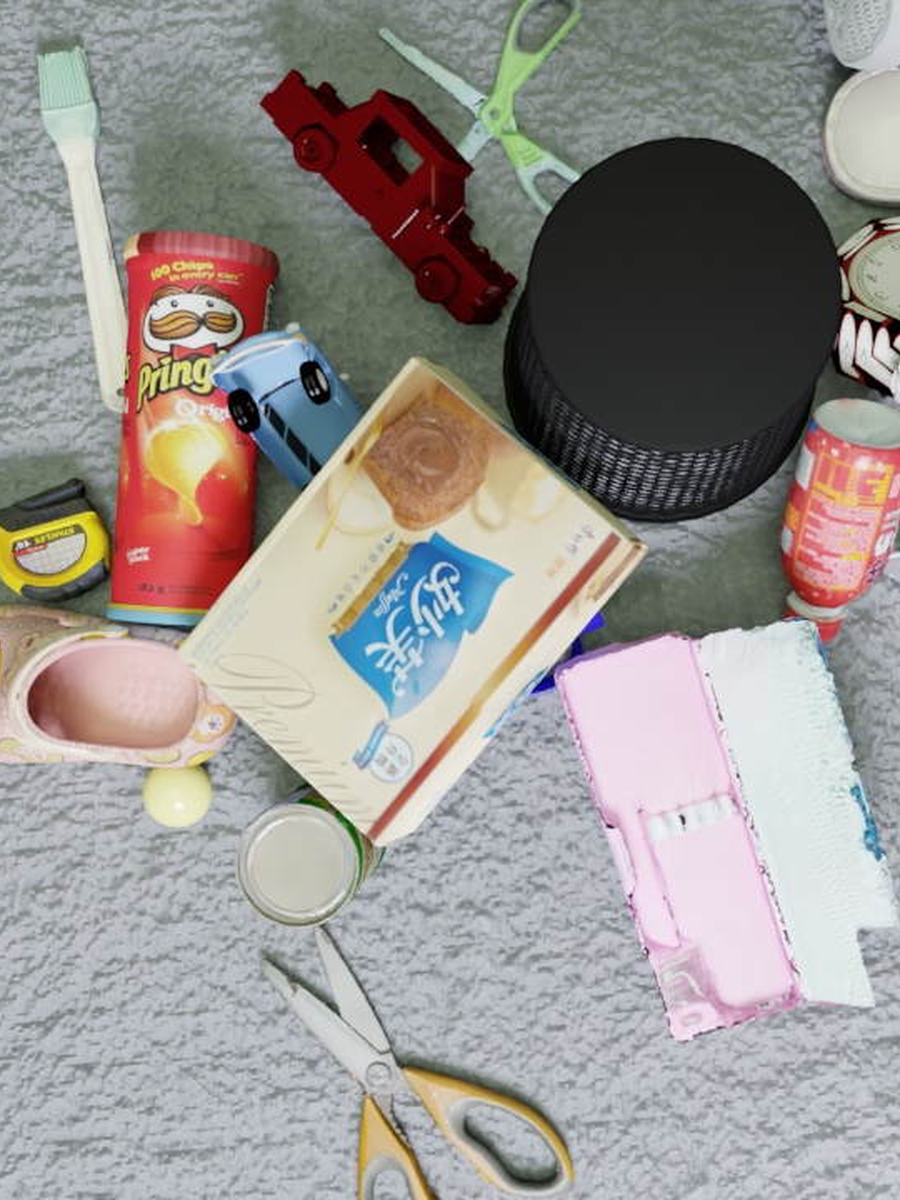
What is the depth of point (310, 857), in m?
0.815
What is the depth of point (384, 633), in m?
0.772
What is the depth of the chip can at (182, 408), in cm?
87.0
